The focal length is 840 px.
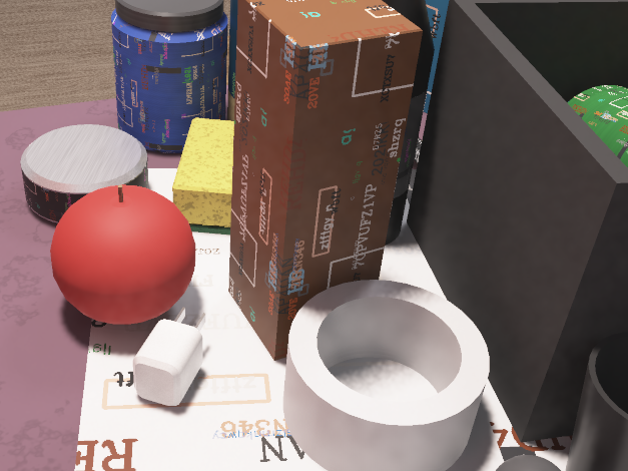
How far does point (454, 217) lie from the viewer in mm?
521

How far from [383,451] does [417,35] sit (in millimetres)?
200

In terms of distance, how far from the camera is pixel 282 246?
1.425 feet

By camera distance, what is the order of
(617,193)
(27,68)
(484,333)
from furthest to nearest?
(27,68) > (484,333) > (617,193)

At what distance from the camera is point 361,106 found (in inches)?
15.86

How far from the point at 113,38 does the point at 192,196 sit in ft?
0.488

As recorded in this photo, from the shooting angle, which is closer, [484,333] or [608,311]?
[608,311]

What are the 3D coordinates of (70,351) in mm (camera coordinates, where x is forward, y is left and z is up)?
(480, 140, -66)

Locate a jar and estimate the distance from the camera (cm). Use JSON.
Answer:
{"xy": [168, 65], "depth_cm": 60.1}

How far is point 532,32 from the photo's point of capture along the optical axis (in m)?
0.519

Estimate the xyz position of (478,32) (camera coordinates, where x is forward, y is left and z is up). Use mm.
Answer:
(469, -92, 114)

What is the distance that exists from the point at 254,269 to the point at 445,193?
13.7cm

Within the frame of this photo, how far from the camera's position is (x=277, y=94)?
39.7 cm

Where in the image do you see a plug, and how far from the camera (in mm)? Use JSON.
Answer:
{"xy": [168, 361], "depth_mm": 435}

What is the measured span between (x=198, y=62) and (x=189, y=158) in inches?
3.07

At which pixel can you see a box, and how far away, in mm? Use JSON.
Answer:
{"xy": [314, 148], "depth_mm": 404}

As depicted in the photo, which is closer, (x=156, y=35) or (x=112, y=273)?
(x=112, y=273)

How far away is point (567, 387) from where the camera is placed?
43.3 cm

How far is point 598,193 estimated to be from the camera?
36.5 cm

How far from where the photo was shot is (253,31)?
404 millimetres
